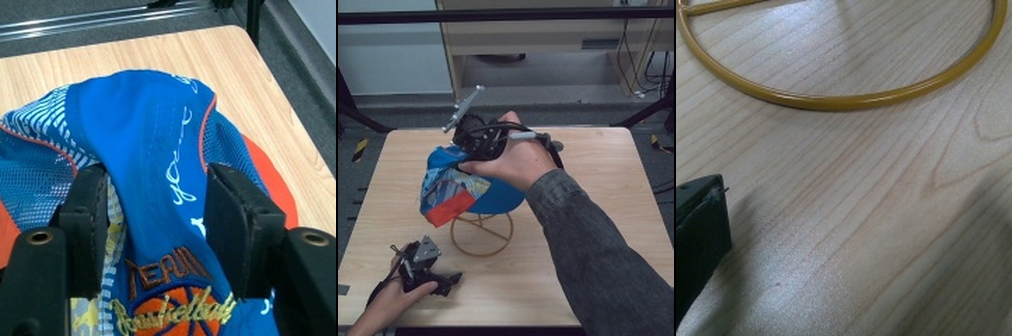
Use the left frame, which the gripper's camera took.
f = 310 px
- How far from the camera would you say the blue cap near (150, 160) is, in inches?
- Estimated at 5.3 inches.
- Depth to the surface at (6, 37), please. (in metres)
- Maybe 1.162 metres.
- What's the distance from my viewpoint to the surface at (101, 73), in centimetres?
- About 45.3 centimetres from the camera.
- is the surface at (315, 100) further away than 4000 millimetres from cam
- No.
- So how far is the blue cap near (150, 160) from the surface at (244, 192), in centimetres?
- Roughly 6.0 centimetres.
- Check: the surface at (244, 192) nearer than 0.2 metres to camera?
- Yes.
